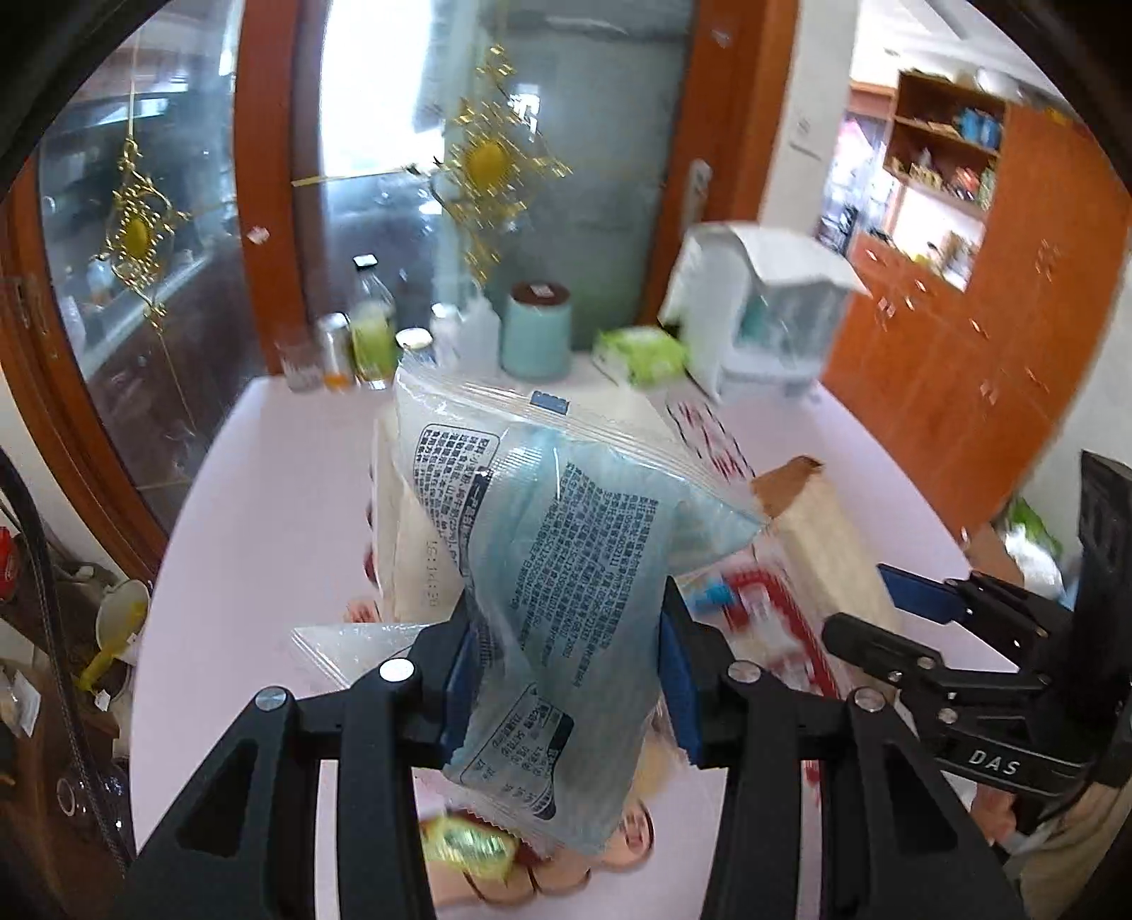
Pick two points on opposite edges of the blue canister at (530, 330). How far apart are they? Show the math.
Actual size ≈ 10.3 cm
Edges: (503, 330), (571, 332)
Size in pixels = sqrt((571 - 503)^2 + (332 - 330)^2) = 68 px
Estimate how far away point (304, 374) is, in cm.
58.7
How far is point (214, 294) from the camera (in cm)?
133.4
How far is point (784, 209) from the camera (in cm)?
62.5
